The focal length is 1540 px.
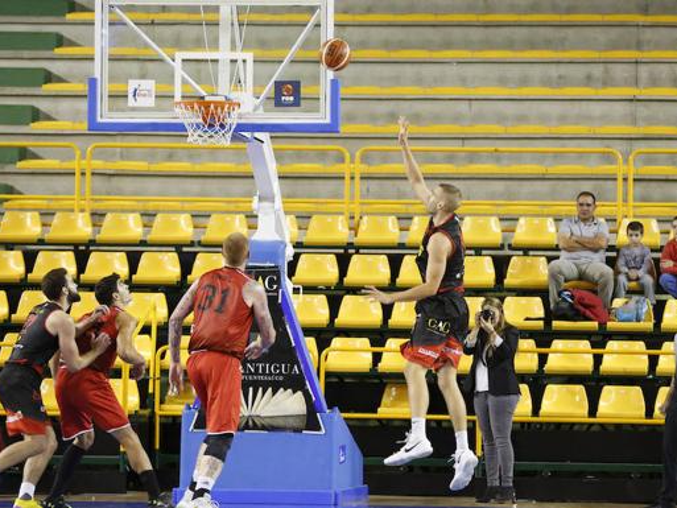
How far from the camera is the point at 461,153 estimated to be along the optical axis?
801 inches

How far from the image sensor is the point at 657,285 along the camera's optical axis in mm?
16958

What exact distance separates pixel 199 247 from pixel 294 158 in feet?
10.4

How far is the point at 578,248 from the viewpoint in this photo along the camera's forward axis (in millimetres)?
16209

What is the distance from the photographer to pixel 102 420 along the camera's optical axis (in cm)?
1187

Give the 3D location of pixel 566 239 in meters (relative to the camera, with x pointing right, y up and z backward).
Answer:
(2.39, 0.15, -16.11)

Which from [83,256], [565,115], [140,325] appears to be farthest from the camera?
[565,115]

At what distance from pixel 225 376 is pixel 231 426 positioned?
0.36 m

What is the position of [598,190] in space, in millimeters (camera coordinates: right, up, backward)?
(3348, 816, -19831)

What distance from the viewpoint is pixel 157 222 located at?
17.4m

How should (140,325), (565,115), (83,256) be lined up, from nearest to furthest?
(140,325), (83,256), (565,115)

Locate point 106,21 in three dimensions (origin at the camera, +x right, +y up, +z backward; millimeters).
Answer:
(-1917, 1917, -12654)

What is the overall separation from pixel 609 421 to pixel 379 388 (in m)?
2.33

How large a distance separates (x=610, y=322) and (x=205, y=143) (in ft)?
18.4

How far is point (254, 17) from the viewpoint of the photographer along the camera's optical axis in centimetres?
2122

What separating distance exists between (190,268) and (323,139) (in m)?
4.23

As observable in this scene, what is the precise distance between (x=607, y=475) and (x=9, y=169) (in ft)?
29.2

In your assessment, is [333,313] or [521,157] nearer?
[333,313]

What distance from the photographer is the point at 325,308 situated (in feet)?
52.4

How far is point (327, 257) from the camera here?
54.3ft

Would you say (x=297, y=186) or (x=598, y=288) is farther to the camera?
(x=297, y=186)

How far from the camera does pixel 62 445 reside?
15.2 metres

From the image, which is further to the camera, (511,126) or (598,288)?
(511,126)
